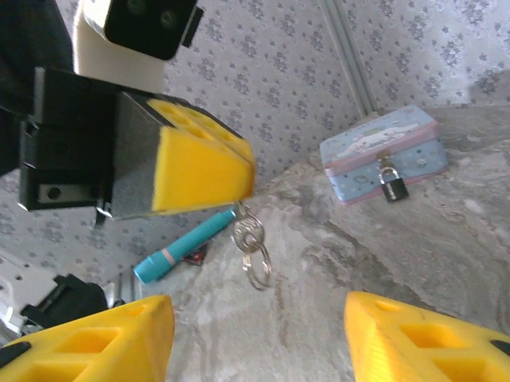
Query: To come in line with the gripper, should the tin at 374,152 be moved right or left in this photo?
Result: Left.
Query: To avoid the padlock at 392,189, does the gripper go right or left?
Result: Left.
